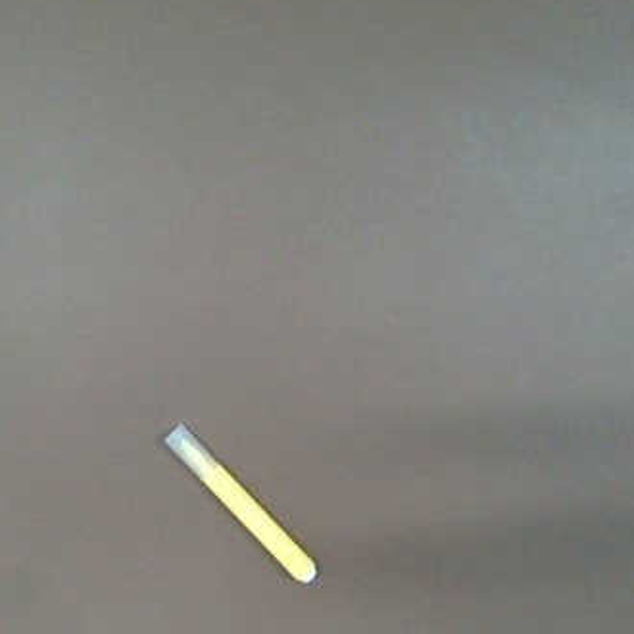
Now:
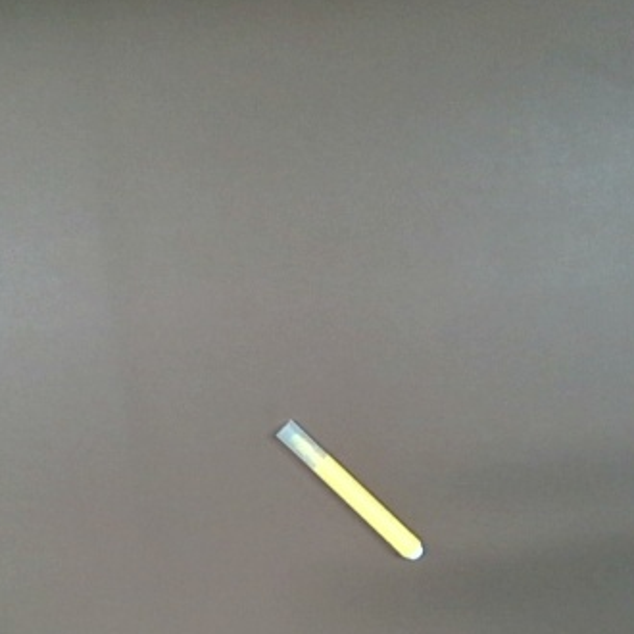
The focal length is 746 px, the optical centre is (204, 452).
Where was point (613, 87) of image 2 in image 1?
[557, 80]
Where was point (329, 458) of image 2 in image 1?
[221, 468]
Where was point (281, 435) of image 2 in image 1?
[169, 440]
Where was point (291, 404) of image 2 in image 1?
[182, 406]
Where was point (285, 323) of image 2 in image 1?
[180, 316]
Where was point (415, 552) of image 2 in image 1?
[308, 574]
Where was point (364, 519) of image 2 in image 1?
[255, 535]
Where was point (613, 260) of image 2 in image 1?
[541, 273]
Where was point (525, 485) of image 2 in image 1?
[429, 509]
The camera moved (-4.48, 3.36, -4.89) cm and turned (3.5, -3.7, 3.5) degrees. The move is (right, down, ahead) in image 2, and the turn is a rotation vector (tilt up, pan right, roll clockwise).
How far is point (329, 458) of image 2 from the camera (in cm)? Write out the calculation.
Match in image 1: (221, 468)
Lens distortion: small
Without the rotation = (221, 468) rotated by (-3.5, 3.7, -3.5) degrees = (272, 511)
Disparity in x = 272 - 329 = -57 px
Pixels from centre = 272 - 204 = 68 px
Depth = (focal length * move right - pixels from centre * move ahead) / disparity = (746 * (-4.48) - 68 * (-4.89)) / (-57) = (-3342.08 - (-332.52)) / (-57) = -3009.56 / (-57) = 52.8 cm
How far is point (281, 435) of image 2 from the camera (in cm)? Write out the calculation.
Match in image 1: (169, 440)
Lens distortion: small
Without the rotation = (169, 440) rotated by (-3.5, 3.7, -3.5) degrees = (218, 486)
Disparity in x = 218 - 281 = -63 px
Pixels from centre = 218 - 204 = 14 px
Depth = (focal length * move right - pixels from centre * move ahead) / disparity = (746 * (-4.48) - 14 * (-4.89)) / (-63) = (-3342.08 - (-68.46)) / (-63) = -3273.62 / (-63) = 52.0 cm
